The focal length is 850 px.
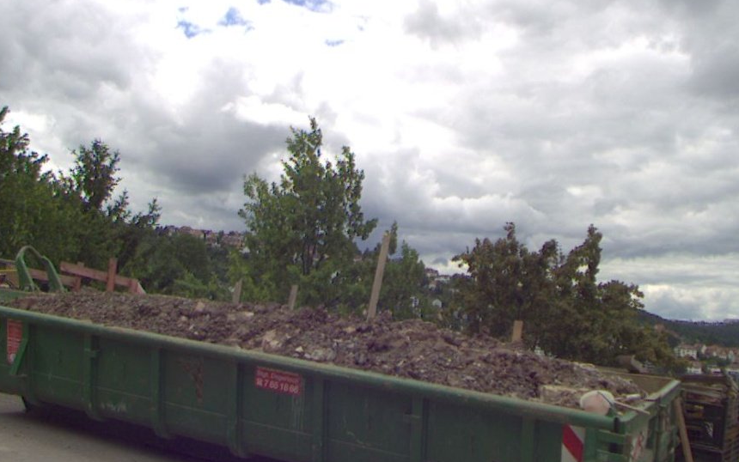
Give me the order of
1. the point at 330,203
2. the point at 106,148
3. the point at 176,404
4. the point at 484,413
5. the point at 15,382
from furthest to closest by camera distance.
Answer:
the point at 106,148, the point at 330,203, the point at 15,382, the point at 176,404, the point at 484,413

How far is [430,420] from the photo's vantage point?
5.45 meters

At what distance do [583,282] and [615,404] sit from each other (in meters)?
11.8

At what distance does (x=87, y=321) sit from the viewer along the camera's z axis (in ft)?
23.4

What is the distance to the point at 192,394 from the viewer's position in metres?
6.42

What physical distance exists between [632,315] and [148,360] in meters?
13.3

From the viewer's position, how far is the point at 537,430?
201 inches

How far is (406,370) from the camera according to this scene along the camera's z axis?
569cm

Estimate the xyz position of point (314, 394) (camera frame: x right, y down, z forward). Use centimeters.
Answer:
(-39, 110, 586)

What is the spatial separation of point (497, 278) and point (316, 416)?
13.4 metres

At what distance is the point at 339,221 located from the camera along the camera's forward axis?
19128 mm

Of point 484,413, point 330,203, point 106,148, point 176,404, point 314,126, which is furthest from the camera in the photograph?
point 106,148

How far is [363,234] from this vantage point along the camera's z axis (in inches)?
818

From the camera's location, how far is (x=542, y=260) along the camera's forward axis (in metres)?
16.6

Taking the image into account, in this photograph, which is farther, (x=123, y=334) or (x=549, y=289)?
(x=549, y=289)

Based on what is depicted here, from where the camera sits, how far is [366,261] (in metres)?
20.9

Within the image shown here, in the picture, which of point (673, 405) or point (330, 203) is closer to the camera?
point (673, 405)

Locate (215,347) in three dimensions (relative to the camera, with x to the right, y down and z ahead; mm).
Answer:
(-1228, 895, 6668)

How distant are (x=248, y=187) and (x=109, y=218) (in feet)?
40.3

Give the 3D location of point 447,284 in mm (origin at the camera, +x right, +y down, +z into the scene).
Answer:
(1673, 1135, 18356)

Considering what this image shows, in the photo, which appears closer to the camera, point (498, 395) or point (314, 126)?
point (498, 395)

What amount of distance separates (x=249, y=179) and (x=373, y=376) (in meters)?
15.3

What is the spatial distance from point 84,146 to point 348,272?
17899 millimetres
